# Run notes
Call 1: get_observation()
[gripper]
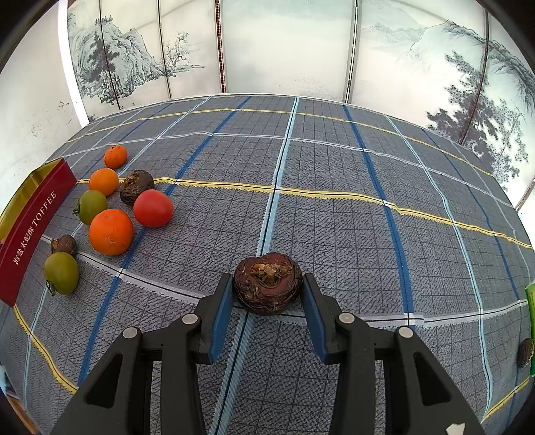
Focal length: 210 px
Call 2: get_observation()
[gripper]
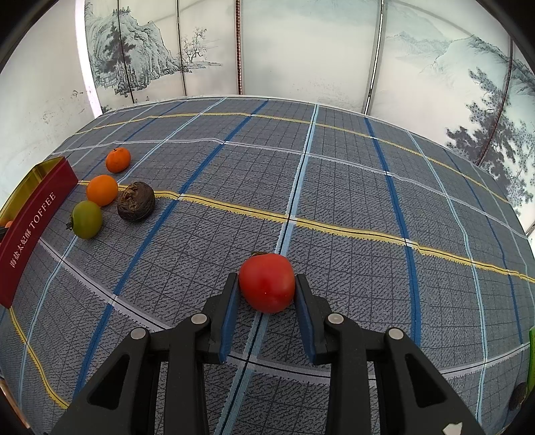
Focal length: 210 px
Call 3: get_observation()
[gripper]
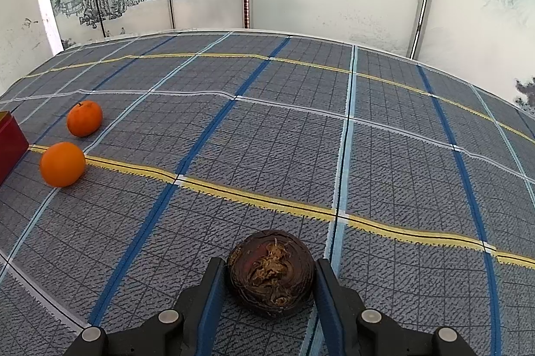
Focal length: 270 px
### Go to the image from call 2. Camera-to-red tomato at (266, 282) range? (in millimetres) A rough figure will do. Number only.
100

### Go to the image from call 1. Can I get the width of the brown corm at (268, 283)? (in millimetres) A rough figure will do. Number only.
38

